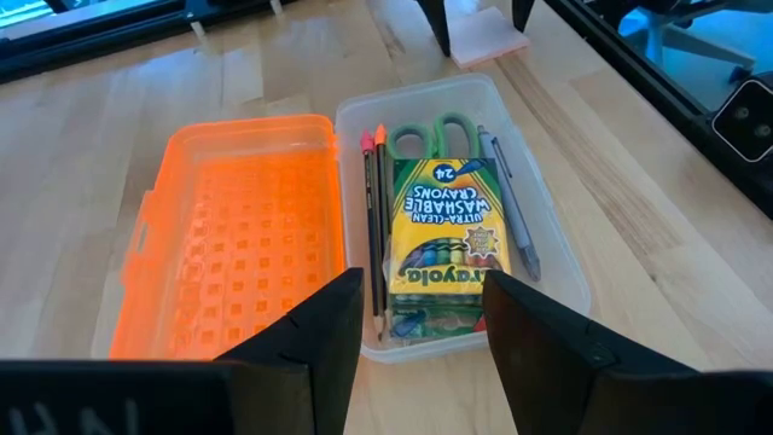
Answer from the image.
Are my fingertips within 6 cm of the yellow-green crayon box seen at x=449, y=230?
Nope
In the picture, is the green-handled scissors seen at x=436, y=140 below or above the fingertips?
Above
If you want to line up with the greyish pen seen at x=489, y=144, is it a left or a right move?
Right
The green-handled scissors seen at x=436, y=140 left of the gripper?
Nope
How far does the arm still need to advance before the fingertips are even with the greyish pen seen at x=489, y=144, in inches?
8.6 in
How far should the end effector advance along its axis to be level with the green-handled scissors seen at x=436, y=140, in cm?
23.3 cm
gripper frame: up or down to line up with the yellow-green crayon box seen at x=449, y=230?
Down
